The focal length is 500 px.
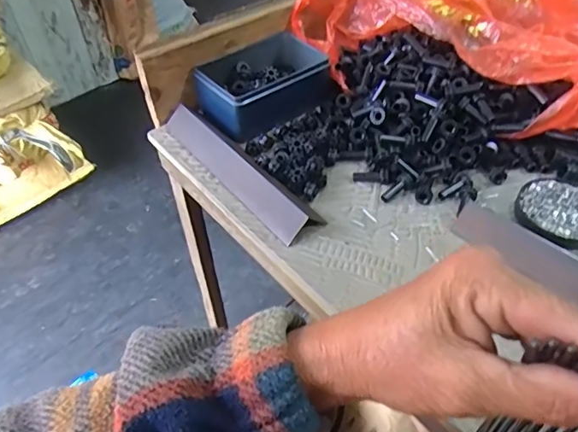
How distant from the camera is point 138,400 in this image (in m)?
0.21

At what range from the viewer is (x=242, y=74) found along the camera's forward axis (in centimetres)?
62.1

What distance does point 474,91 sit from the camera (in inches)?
21.84

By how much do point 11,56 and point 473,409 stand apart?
1690mm

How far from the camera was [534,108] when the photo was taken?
1.819 ft

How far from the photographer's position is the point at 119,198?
179.5 cm

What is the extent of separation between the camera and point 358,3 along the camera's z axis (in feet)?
2.22

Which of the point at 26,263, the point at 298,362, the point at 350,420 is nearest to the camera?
the point at 298,362

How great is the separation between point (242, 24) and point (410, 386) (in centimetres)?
53.8

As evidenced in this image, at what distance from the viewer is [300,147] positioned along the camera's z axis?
1.797 ft

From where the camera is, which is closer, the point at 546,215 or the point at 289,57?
the point at 546,215

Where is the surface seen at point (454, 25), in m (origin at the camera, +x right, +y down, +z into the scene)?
(0.190, -0.219, 0.561)

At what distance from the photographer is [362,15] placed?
0.67 m

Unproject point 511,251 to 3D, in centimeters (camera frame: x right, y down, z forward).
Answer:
(21.2, 3.4, 46.9)

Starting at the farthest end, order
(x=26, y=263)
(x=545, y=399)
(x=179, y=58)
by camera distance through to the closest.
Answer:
(x=26, y=263) → (x=179, y=58) → (x=545, y=399)

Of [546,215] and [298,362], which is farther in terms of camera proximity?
[546,215]

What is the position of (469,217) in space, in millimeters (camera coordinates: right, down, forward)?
(179, 1, 487)

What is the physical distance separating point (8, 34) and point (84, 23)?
0.32 m

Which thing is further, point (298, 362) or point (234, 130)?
point (234, 130)

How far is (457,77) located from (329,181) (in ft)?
0.64

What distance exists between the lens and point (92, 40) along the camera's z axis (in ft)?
7.31

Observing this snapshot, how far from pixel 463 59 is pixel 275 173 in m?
0.26

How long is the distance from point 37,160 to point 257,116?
4.507ft
